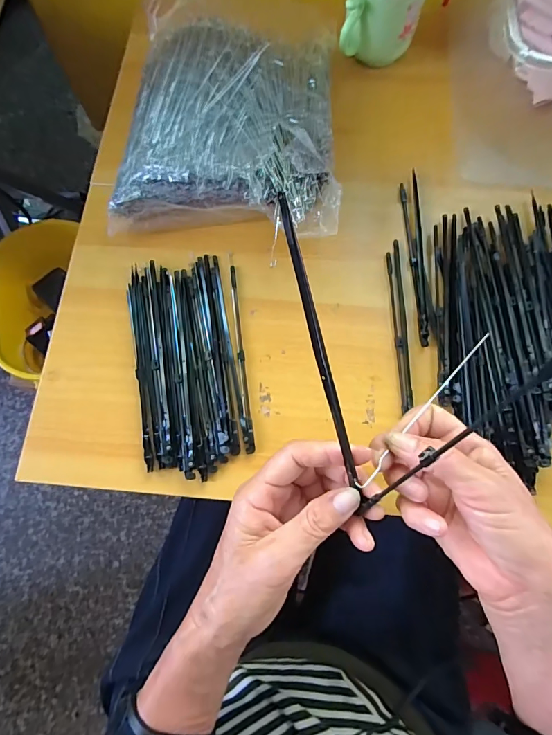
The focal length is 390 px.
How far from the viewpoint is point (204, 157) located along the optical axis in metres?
0.344

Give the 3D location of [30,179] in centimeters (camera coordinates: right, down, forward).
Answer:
(-63.7, -48.8, 99.9)

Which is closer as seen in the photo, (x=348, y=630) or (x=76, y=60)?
(x=348, y=630)

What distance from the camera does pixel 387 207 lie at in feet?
1.288

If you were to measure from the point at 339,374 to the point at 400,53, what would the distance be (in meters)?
0.378

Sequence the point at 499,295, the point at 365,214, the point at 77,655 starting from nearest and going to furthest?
the point at 499,295, the point at 365,214, the point at 77,655

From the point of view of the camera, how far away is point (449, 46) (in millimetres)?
440

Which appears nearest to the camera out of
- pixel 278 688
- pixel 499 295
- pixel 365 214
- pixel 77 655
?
pixel 278 688

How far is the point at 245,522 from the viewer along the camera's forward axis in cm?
23.4

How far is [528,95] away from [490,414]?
1.184ft

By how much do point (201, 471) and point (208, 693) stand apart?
5.56 inches

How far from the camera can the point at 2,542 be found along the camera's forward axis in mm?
779

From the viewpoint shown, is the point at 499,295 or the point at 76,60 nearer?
the point at 499,295

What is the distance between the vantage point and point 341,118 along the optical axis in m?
0.423

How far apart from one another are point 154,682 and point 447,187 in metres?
0.477

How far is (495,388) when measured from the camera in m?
0.328

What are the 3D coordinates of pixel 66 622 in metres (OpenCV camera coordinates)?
(-0.402, 0.490, 0.749)

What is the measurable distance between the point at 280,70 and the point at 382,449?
0.359 metres

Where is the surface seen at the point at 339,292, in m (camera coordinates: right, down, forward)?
(0.060, -0.071, 0.369)

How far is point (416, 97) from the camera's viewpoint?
16.76 inches

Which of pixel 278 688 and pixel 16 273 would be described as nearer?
pixel 278 688

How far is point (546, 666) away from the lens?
8.76 inches

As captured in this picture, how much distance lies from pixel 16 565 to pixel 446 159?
99.9cm
